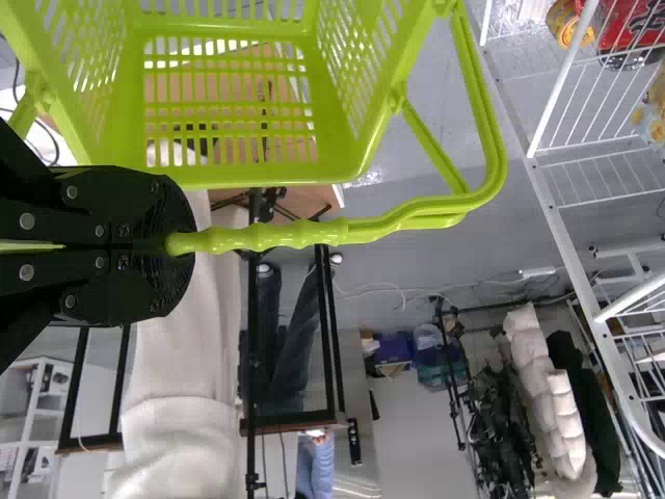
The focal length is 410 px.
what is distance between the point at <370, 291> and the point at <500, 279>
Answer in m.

0.89 metres

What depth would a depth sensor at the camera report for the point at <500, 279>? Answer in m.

2.76 metres

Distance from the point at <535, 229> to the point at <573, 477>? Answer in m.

1.51 metres

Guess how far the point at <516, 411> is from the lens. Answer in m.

2.67 metres

